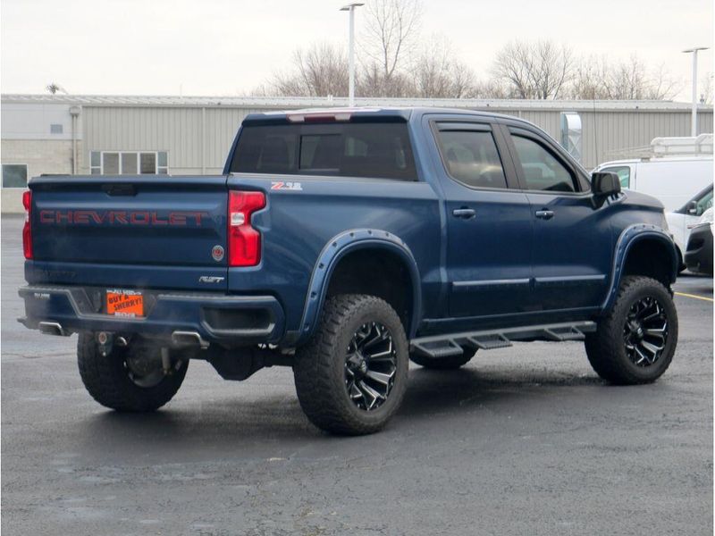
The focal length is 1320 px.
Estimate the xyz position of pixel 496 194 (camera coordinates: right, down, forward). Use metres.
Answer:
(0.95, -0.50, 9.05)

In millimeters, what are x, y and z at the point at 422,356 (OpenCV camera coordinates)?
(474, 650, 9656)

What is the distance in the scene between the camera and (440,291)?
852 cm

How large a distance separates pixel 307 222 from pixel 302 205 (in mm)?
101

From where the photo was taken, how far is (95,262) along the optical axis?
788 cm

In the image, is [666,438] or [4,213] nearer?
[666,438]

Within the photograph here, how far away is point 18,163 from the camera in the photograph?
55.2m

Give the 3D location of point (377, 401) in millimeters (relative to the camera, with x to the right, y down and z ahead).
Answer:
(123, 815, 8055)

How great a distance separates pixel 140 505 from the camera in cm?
612

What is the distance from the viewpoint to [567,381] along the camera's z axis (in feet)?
33.8

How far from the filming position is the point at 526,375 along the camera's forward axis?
10641 millimetres

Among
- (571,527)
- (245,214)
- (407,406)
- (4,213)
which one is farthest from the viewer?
(4,213)

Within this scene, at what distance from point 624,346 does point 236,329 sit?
3.79 meters

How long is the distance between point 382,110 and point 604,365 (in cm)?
272

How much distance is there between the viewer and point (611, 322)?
9.95 m

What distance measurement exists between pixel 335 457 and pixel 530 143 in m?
3.42

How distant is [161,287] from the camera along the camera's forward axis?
24.7 feet

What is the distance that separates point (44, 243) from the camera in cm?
816

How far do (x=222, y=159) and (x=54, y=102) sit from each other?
7.32 meters

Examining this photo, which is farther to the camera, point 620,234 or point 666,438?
point 620,234

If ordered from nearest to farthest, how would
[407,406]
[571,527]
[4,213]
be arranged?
[571,527], [407,406], [4,213]

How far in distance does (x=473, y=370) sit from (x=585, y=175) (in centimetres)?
204

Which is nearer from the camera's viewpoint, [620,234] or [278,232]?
[278,232]
